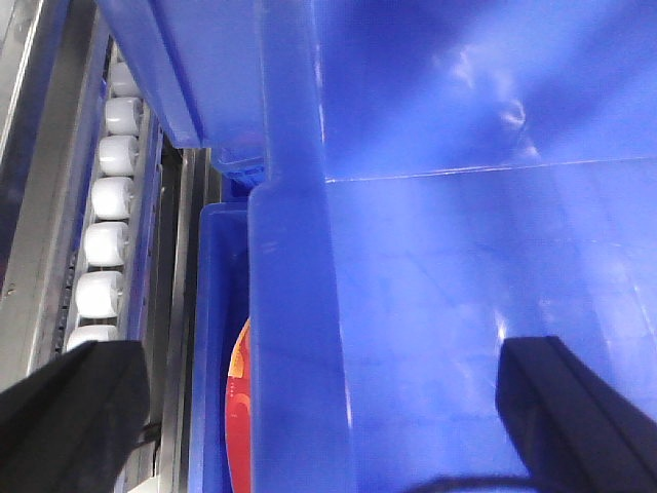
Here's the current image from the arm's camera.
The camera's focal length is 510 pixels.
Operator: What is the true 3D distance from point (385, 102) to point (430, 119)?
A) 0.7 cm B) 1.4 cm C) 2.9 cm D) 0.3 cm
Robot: C)
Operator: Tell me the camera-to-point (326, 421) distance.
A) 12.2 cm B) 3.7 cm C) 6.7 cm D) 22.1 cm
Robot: A)
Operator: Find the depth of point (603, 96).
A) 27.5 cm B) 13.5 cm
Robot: A)
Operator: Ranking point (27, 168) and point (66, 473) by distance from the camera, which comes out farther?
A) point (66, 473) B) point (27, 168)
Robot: B)
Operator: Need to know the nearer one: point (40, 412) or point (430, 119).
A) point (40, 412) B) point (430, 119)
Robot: A)
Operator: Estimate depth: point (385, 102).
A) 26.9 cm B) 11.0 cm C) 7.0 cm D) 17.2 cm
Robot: A)
